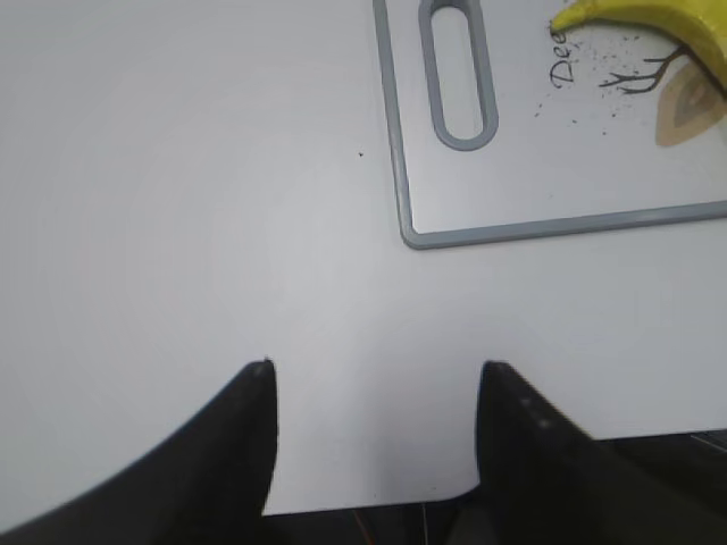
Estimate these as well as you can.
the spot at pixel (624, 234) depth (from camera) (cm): 33.3
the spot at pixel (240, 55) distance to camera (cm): 36.8
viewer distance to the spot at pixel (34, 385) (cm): 34.1
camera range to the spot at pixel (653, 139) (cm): 33.5
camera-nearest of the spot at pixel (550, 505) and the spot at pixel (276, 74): spot at pixel (550, 505)
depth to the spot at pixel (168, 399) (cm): 33.4
